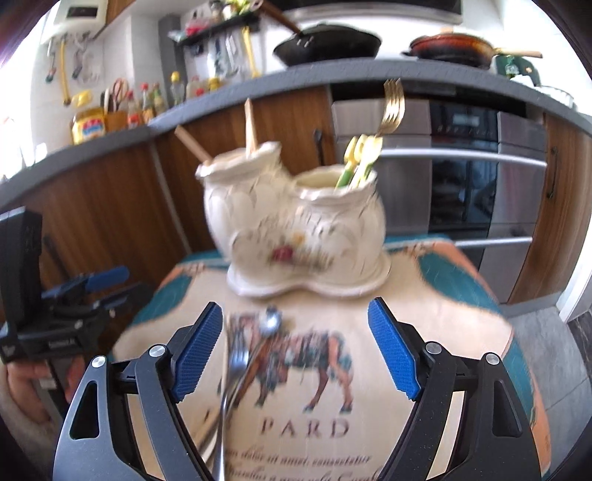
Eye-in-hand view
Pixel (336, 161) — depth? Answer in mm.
436 mm

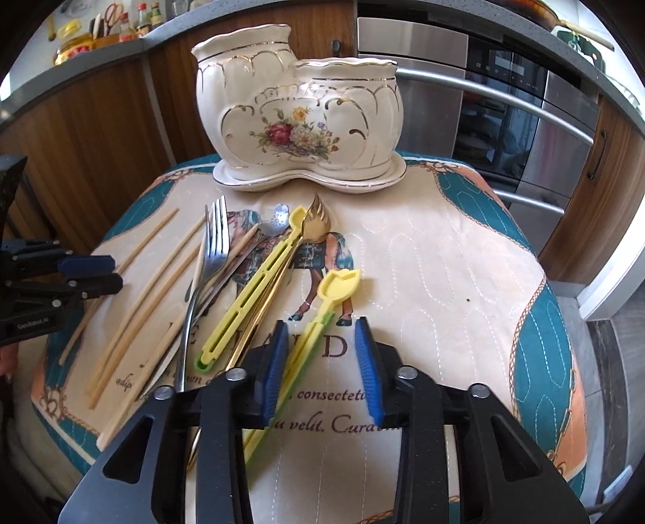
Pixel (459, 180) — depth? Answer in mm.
221 mm

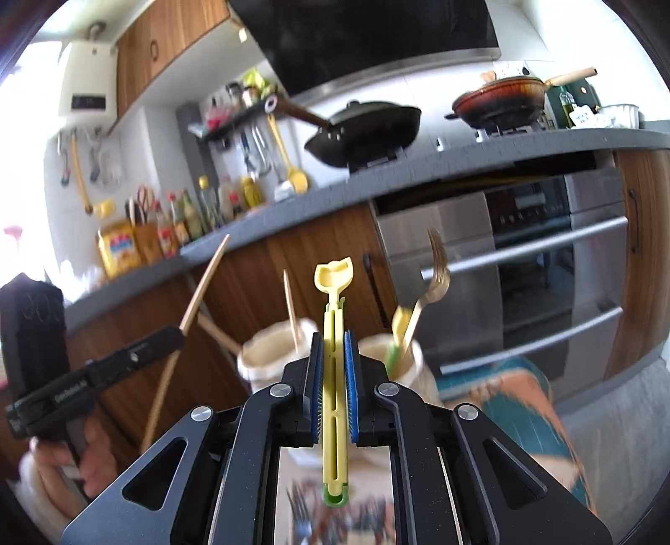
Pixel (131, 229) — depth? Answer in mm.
733 mm

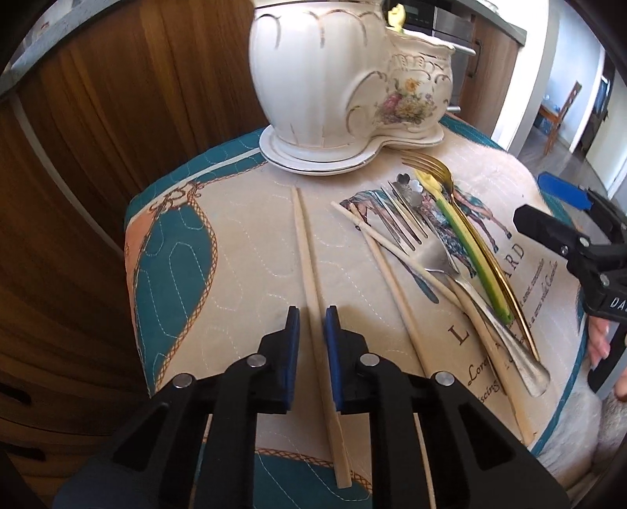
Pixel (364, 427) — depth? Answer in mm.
94 mm

